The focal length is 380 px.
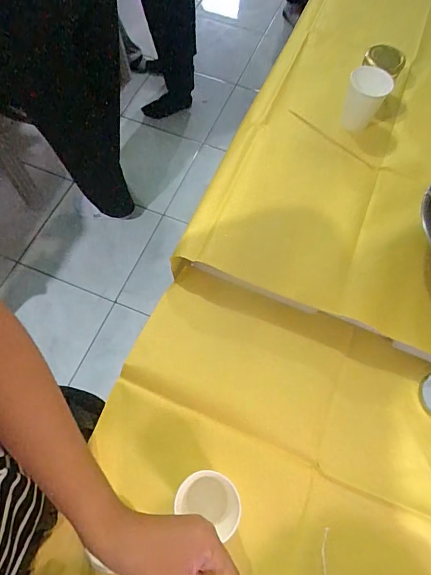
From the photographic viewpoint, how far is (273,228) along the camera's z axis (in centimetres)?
62.5

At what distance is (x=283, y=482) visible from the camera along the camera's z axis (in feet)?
1.677

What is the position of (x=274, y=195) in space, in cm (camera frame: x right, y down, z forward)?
(10.1, -15.8, 65.6)

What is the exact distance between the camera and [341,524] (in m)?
0.491

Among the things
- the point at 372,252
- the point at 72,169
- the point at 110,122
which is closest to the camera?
the point at 372,252

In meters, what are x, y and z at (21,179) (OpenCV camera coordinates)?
(-0.714, -0.398, 1.407)

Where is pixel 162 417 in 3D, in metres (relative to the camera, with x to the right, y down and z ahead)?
(-0.075, 0.185, 0.543)

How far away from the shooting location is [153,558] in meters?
0.300

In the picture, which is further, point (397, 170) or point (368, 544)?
point (397, 170)

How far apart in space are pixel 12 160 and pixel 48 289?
0.487 metres

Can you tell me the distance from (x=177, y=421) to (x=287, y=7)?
2292mm

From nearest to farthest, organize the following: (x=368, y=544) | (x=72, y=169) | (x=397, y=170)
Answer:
(x=368, y=544)
(x=397, y=170)
(x=72, y=169)

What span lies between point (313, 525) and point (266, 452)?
10.2 centimetres

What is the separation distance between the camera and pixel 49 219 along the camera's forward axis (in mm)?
1474

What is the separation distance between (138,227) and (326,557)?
119.4 cm

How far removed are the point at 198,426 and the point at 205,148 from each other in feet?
4.448

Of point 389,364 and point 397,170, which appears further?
point 397,170

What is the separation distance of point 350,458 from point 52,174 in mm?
1463

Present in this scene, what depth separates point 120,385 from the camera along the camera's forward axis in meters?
0.553

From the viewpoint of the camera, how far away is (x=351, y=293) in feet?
1.965

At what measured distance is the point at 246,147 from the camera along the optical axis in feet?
2.251

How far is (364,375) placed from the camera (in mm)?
579
